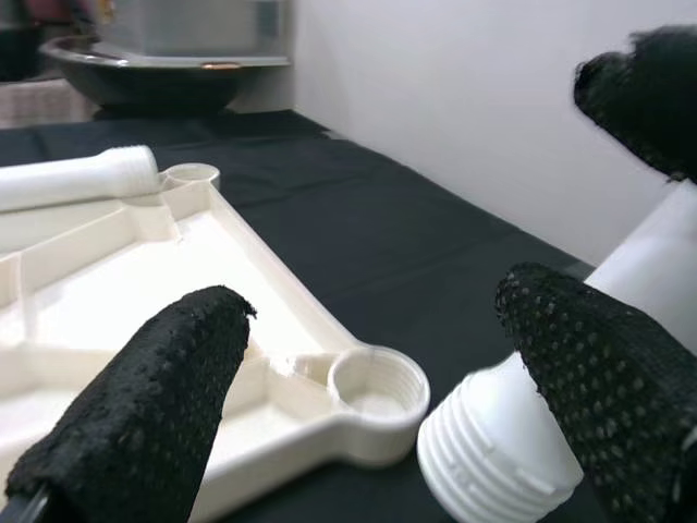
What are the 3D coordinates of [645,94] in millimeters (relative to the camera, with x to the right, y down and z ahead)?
(62, -35, 93)

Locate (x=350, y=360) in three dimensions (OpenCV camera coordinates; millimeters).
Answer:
(-1, 56, 248)

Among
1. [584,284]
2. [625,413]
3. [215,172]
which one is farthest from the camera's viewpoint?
[215,172]

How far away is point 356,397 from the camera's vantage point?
0.252 meters

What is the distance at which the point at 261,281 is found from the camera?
352 mm

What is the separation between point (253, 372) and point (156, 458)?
0.182m

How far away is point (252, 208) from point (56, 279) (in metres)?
0.210

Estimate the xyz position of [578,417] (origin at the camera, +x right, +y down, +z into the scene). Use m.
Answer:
(0.038, 0.026, 0.073)

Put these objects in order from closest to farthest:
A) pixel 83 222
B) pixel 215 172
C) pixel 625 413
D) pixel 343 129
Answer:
pixel 625 413
pixel 83 222
pixel 215 172
pixel 343 129

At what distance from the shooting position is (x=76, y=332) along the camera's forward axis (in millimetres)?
281

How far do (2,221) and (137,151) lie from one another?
12.4 centimetres

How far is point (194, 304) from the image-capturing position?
0.084m

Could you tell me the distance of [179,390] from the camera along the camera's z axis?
6.7 cm

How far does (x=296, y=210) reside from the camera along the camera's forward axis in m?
0.502

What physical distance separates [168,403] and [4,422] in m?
0.220

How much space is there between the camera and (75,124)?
718 millimetres

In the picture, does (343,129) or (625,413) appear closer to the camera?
(625,413)

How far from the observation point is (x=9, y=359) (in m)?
0.239

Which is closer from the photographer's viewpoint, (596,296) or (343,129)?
(596,296)

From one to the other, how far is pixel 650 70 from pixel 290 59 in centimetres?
82.5

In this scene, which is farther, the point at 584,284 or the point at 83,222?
the point at 83,222

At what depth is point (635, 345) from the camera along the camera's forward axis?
66 millimetres

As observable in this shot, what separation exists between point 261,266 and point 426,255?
18.0cm
